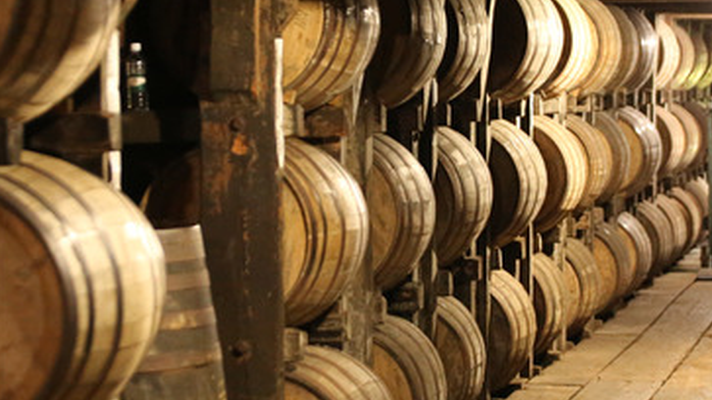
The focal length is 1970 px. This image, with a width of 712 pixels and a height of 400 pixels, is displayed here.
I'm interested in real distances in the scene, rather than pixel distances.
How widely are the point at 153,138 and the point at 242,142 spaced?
0.35 m

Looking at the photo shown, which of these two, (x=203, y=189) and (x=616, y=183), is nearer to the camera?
(x=203, y=189)

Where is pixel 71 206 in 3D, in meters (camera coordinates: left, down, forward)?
(0.70, 0.02, 4.86)

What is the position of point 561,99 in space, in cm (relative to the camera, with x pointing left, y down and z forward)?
(-133, -65, 1276)

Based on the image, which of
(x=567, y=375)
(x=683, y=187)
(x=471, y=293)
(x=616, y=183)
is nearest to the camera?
(x=471, y=293)

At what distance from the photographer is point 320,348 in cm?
751

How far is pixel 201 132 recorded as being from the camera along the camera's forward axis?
267 inches

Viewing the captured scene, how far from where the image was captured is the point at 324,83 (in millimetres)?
7297

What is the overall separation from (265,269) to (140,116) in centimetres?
68

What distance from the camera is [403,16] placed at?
27.4ft

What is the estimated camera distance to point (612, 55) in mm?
13586

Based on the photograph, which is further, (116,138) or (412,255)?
(412,255)

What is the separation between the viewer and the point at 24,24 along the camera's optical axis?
4.90 m

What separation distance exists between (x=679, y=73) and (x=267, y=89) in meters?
13.0

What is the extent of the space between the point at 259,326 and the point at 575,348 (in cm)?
699

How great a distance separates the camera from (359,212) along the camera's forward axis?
729 centimetres

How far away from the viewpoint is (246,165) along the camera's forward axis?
6.73m

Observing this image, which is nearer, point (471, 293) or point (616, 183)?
point (471, 293)

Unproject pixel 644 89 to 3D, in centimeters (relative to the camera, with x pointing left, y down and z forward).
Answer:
(-257, -99, 1758)

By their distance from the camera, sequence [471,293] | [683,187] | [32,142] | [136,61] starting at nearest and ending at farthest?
1. [32,142]
2. [136,61]
3. [471,293]
4. [683,187]

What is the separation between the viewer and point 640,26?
15.6 metres

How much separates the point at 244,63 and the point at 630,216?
9770mm

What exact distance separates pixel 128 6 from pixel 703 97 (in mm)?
18524
